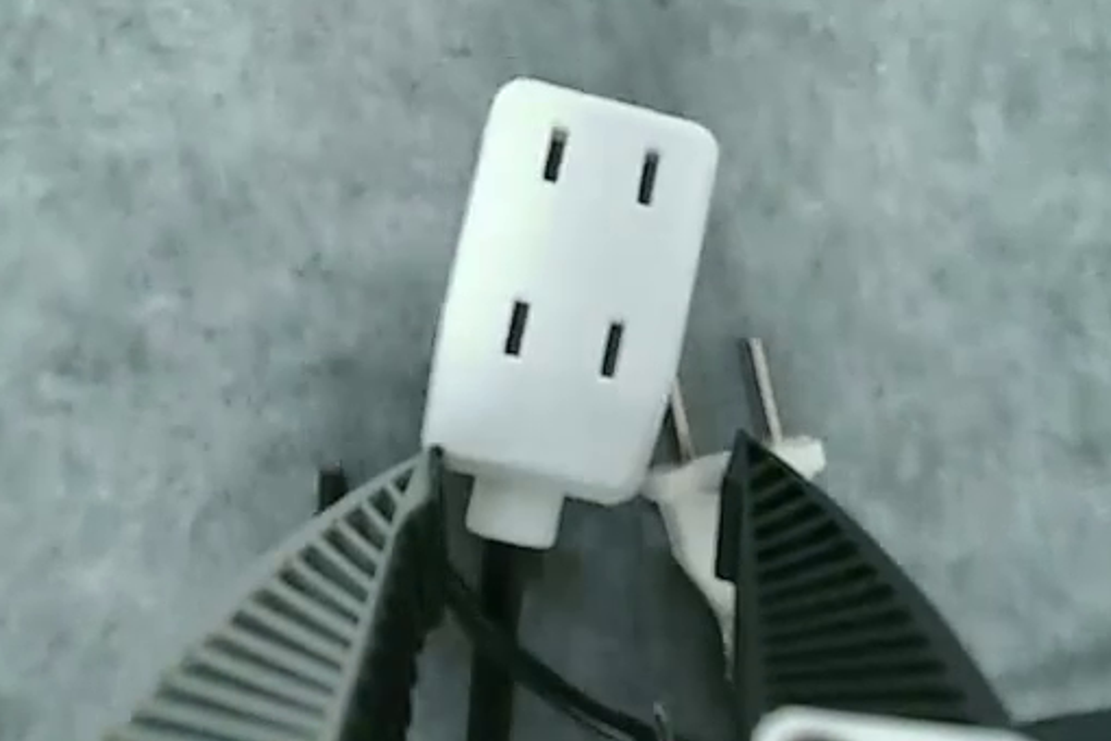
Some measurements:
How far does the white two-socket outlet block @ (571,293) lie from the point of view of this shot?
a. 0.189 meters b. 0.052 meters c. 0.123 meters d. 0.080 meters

c

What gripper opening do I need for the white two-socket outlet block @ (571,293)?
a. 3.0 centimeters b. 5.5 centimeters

a

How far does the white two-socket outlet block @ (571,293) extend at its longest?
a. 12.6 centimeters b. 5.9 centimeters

b

